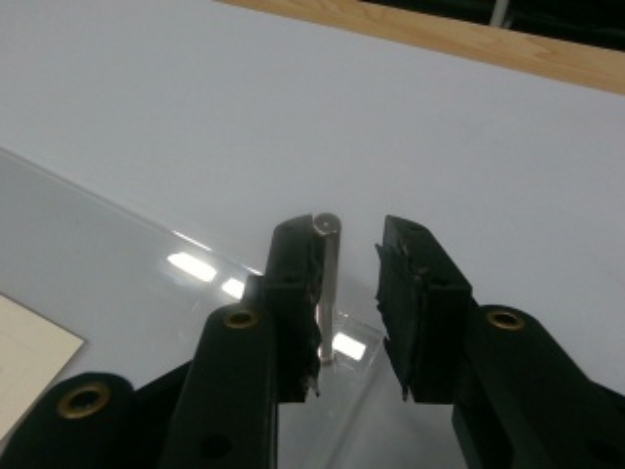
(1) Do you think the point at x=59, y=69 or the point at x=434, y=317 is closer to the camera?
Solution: The point at x=434, y=317
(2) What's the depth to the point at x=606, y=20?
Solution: 1579 mm
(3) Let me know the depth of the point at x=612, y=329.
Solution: 146 mm
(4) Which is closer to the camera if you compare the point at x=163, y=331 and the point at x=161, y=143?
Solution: The point at x=163, y=331
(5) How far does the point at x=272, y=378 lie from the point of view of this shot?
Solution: 60 mm
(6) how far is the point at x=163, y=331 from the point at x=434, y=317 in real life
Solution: 108 mm
